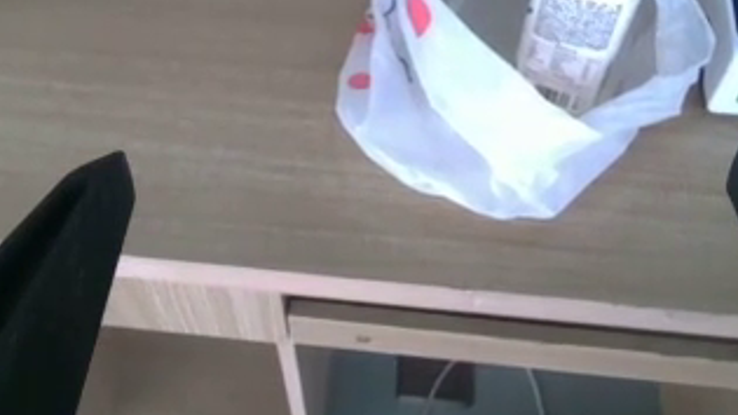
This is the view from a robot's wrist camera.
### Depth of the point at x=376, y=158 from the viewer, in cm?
about 46.7 cm

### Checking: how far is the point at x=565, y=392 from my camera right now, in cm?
about 115.0 cm

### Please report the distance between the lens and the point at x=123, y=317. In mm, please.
about 569 mm

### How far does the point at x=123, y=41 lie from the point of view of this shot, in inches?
about 21.8 in

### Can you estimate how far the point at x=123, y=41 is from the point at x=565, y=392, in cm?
about 84.9 cm

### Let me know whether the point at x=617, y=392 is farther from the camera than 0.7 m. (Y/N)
Y

